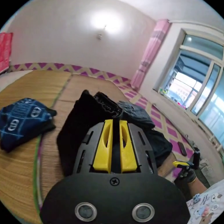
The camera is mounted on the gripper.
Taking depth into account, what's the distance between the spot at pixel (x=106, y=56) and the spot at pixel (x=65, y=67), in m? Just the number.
1.0
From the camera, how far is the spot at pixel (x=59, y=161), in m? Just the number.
0.3
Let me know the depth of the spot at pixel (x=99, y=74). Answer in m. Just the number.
1.9
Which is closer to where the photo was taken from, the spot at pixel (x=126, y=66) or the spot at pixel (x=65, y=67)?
spot at pixel (x=65, y=67)
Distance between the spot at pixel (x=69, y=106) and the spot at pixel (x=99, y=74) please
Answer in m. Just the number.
1.5
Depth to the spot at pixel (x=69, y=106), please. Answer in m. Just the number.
0.7
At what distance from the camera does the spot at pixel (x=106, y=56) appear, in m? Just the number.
1.7
